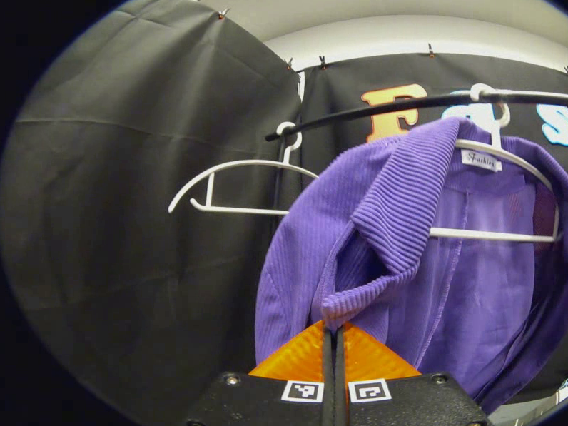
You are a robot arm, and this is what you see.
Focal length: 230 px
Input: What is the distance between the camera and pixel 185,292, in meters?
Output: Approx. 0.499 m
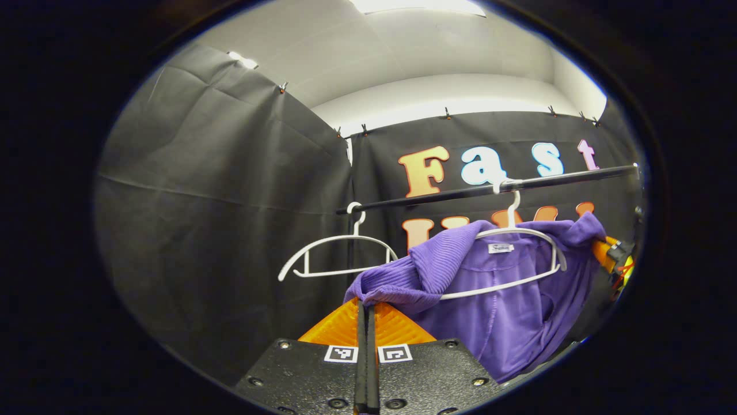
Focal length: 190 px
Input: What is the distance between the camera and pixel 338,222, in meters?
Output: Approx. 0.890 m
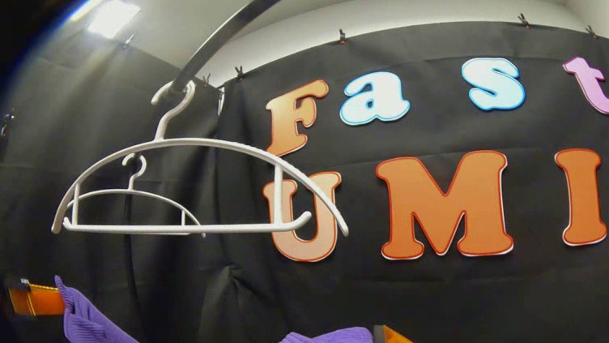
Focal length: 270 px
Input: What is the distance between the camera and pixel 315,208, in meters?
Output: Approx. 0.820 m
